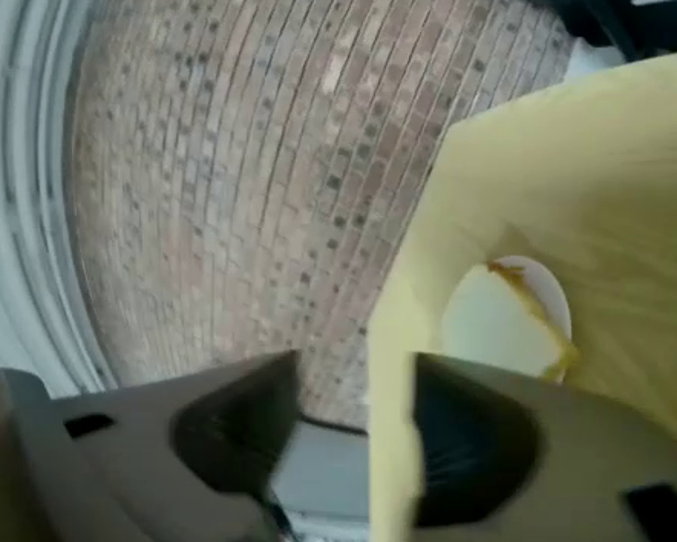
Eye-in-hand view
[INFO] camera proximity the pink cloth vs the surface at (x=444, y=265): No pink cloth in this image
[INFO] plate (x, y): (x=561, y=296)
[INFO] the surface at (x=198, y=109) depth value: 673 mm
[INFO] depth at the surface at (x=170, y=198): 854 mm
